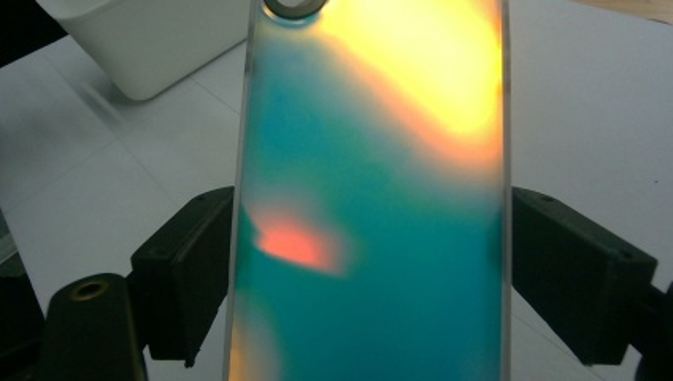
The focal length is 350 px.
Please tell me the depth of the surface at (389, 343) as seen from the camera. Answer: Roughly 7.9 cm
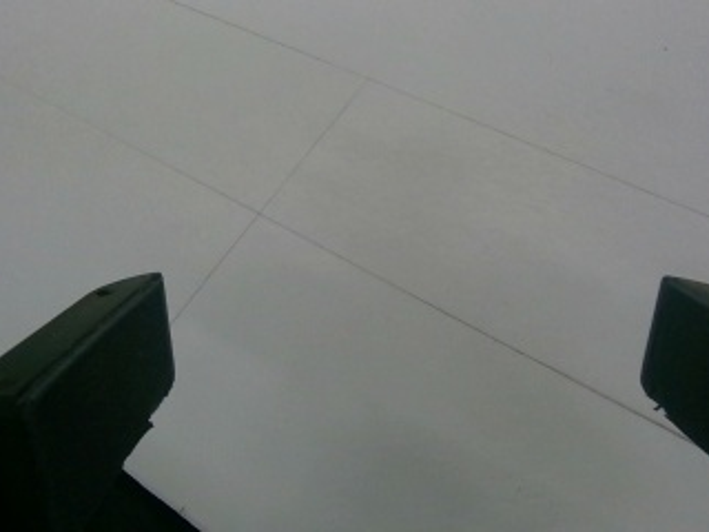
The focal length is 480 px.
Please tell me the depth of the surface at (275, 318) as seen from the camera. Answer: Roughly 19.2 cm
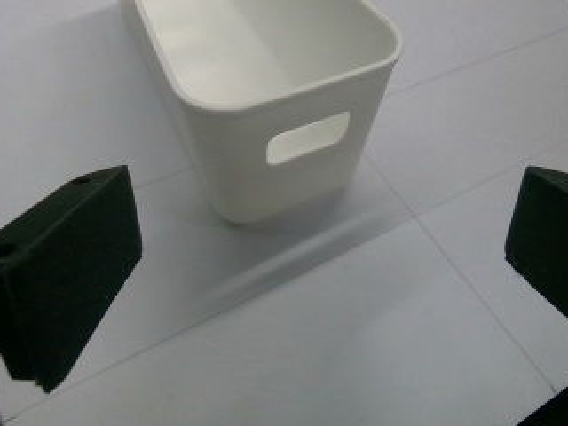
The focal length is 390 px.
Please tell me the depth of the surface at (213, 256) as seen from the camera. Answer: Roughly 20.9 cm
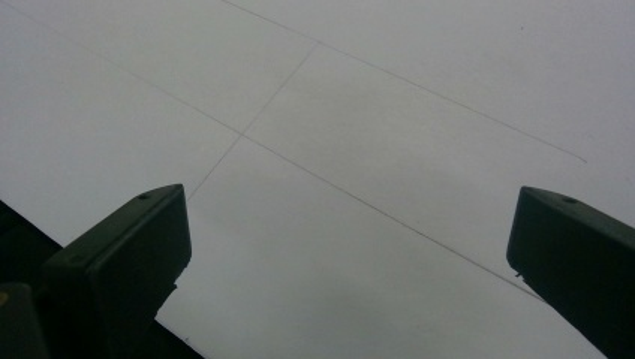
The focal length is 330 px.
Please tell me the depth of the surface at (131, 102) as seen from the camera. Answer: Roughly 21.9 cm
